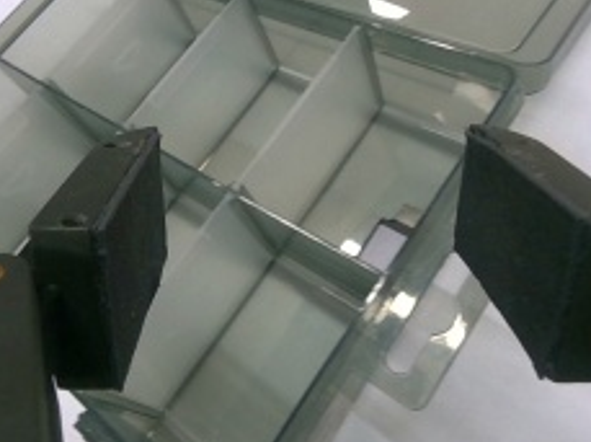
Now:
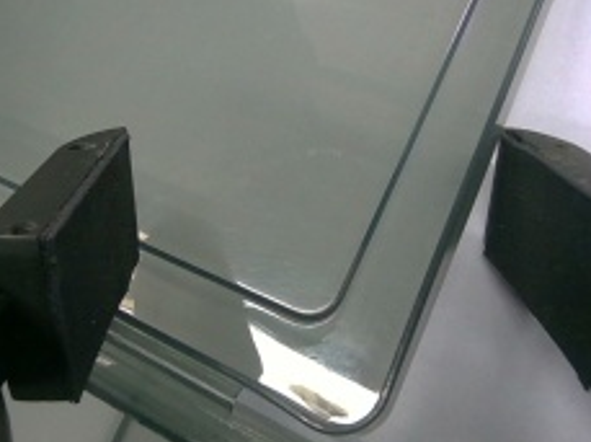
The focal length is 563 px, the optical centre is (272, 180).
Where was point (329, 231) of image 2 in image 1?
[493, 50]
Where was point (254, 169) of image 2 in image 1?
[446, 22]
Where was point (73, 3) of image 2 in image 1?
out of view
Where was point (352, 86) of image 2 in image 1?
out of view
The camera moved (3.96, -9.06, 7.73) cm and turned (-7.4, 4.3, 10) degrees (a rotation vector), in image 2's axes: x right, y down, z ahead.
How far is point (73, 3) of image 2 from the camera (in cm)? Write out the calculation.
Same point in image 1: out of view, so can't triangulate
Depth ≈ 15.9 cm
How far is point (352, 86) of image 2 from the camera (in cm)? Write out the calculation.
Same point in image 1: out of view, so can't triangulate
Depth ≈ 11.1 cm
